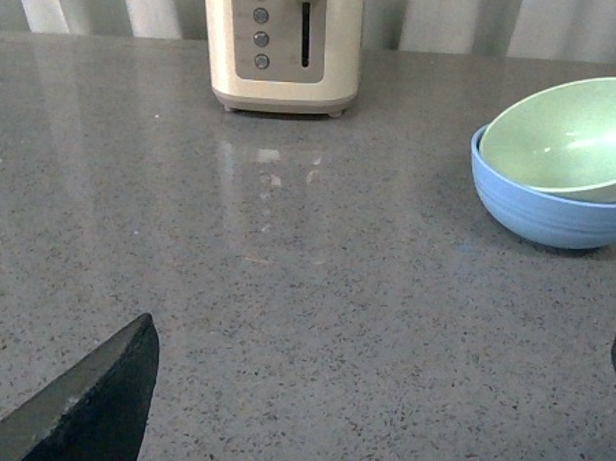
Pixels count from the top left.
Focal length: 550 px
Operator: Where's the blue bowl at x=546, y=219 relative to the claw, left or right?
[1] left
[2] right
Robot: 2
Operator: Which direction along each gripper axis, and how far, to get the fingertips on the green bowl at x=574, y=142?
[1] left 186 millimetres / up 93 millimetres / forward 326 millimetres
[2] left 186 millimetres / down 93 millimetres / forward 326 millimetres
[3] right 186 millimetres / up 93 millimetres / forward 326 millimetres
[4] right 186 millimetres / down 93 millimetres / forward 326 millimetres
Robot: 4
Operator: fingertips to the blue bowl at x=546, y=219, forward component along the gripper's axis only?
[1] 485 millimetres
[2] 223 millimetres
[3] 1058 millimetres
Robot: 2
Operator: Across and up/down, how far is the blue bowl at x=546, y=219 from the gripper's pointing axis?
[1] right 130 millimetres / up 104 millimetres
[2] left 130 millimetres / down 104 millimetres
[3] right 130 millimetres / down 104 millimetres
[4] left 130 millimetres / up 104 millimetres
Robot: 3
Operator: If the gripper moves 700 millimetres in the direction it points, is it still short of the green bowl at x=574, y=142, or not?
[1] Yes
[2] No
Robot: 2
